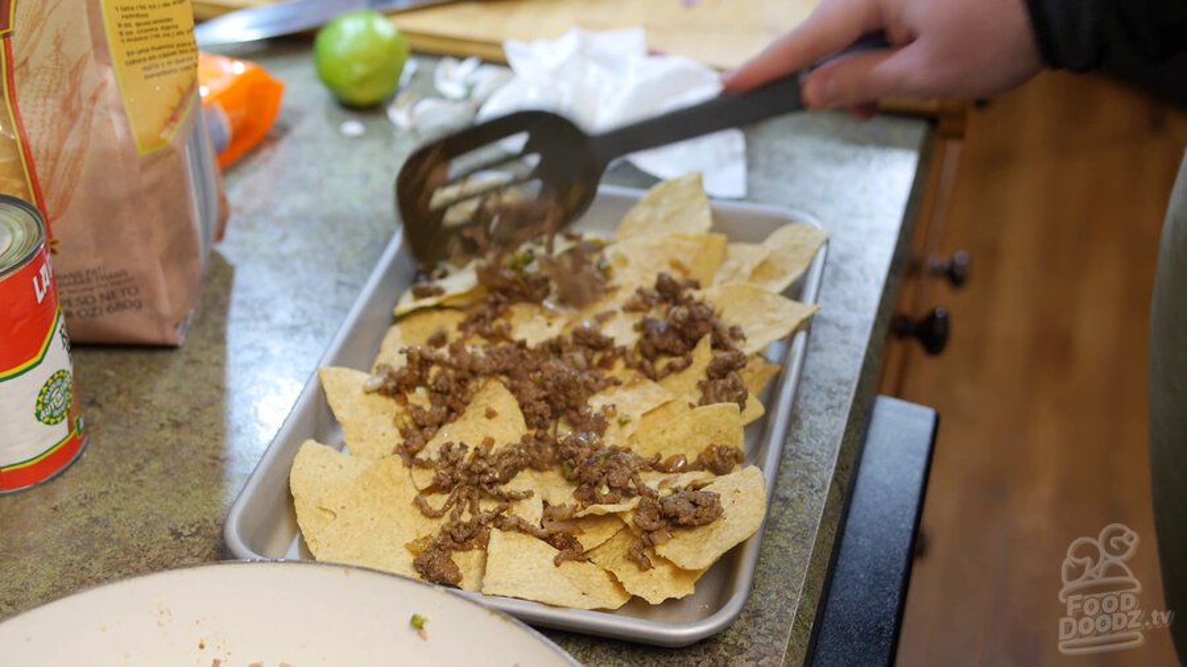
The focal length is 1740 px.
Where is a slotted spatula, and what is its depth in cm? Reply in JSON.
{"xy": [558, 158], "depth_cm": 97.5}
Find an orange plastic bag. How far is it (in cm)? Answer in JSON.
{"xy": [236, 103], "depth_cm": 106.0}
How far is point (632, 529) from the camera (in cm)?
79.3
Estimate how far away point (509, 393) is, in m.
0.872
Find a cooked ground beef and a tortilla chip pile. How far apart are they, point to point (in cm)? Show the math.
Cooked ground beef: at (553, 405), depth: about 86.8 cm
Tortilla chip pile: at (496, 419), depth: about 85.5 cm
Difference across the image: about 2.8 cm
Depth difference = 86.8 - 85.5 = 1.3 cm
Total distance = sqrt(difference across the image^2 + depth difference^2) = sqrt(2.8^2 + 1.3^2) = 3.1 cm
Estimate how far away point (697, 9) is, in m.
1.240
